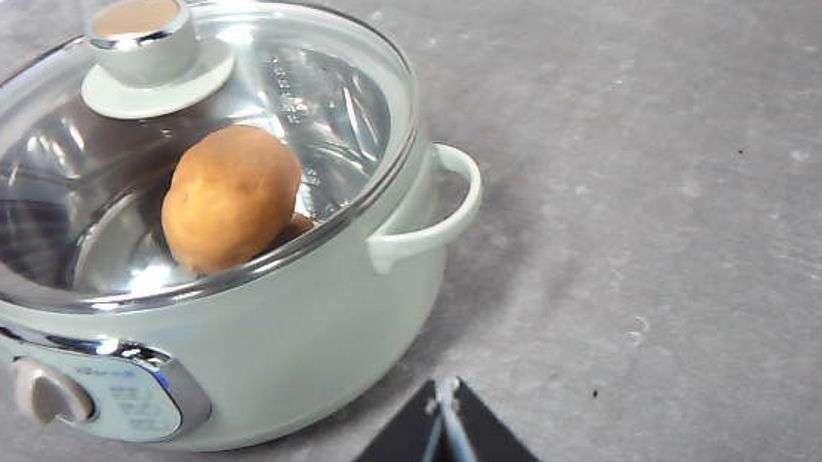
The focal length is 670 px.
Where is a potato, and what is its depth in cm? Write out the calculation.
Position in the image: (230, 199)
Edge pixels: (172, 253), (281, 144)
Size in pixels = sqrt((281 - 172)^2 + (253 - 144)^2) = 154 px
Physical size: about 8.5 cm
Depth = focal length * physical size / size in pixels = 670 * 8.5 / 154 = 37.0 cm
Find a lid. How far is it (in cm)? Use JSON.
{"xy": [65, 181], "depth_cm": 38.7}
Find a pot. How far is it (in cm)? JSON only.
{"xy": [128, 347], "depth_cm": 27.1}
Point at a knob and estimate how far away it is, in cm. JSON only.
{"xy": [49, 394], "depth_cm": 28.5}
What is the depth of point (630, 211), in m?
0.46
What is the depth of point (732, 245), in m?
0.43
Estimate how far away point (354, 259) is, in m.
0.29
